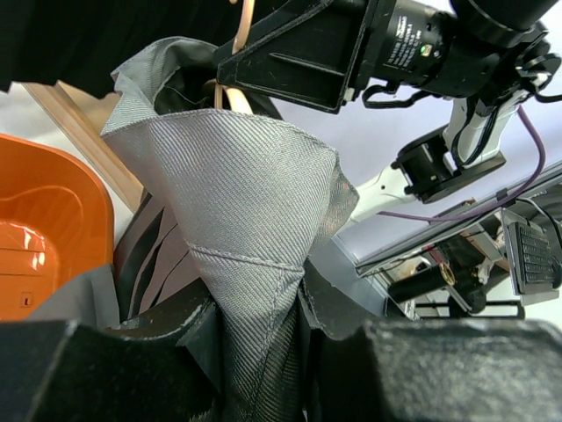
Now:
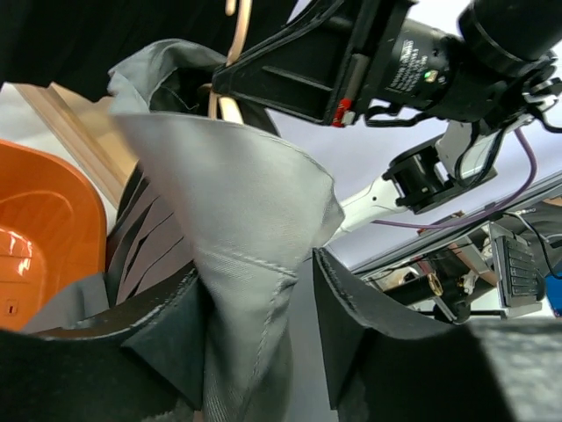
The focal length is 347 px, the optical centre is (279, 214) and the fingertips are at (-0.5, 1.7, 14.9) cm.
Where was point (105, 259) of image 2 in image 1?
[114, 252]
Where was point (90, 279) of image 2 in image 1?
[98, 270]
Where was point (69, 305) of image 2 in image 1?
[80, 295]
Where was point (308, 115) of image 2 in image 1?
[320, 104]
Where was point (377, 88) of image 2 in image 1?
[375, 64]
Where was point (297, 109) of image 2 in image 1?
[307, 98]
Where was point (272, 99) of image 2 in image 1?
[281, 89]
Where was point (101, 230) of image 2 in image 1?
[108, 223]
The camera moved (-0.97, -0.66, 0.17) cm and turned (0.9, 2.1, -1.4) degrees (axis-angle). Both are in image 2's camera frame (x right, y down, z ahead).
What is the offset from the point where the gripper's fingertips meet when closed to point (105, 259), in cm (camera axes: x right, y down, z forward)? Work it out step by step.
Match in image 1: (114, 252)
Lens distortion: small
Corrected for the turn = (114, 252) rotated by (-0.9, -2.1, 1.4) degrees = (97, 254)
Parallax in x = 97 − 105 = -8 px, too small to triangulate
Depth ≈ 34.9 cm
Right of the camera = (x − centre x) × depth / focal length = (105 − 279) × 34.9 / 347 = -17.5 cm
Down from the camera = (y − centre y) × depth / focal length = (259 − 214) × 34.9 / 347 = 4.5 cm
From the fingertips = (right, down, depth) − fingertips = (-17.5, 4.5, 34.9) − (-0.5, 1.7, 14.9) = (-17.0, 2.8, 20.0) cm
Between the fingers? no
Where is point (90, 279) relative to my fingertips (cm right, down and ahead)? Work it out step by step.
Match in image 1: (98, 270)
Lens distortion: small
Corrected for the turn = (98, 270) rotated by (-0.9, -2.1, 1.4) degrees = (80, 272)
Parallax in x = 80 − 90 = -10 px
Pixels from centre = 80 − 279 = -199 px
Depth = (focal length × move right − pixels from centre × move ahead) / parallax = (347 × (-0.97) − (-199) × 0.17) / (-10) = (-336.59 − (-33.83)) / (-10) = -302.76 / (-10) = 30.3 cm
Right of the camera ≈ -16.7 cm
Down from the camera ≈ 5.7 cm
From the fingertips = (right, down, depth) − fingertips = (-16.7, 5.7, 30.3) − (-0.5, 1.7, 14.9) = (-16.2, 4.0, 15.4) cm
Between the fingers? no
